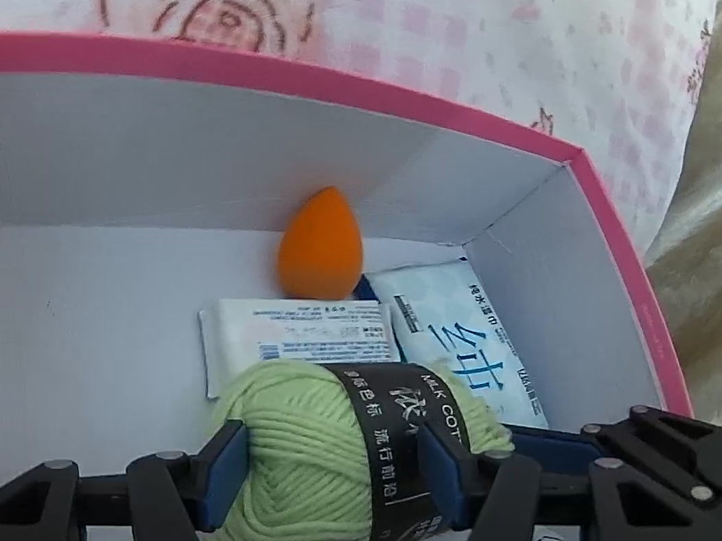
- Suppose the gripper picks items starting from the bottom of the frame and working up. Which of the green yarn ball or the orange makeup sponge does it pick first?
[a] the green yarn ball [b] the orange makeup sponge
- [a] the green yarn ball
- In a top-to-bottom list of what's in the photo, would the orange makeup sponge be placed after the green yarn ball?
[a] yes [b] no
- [b] no
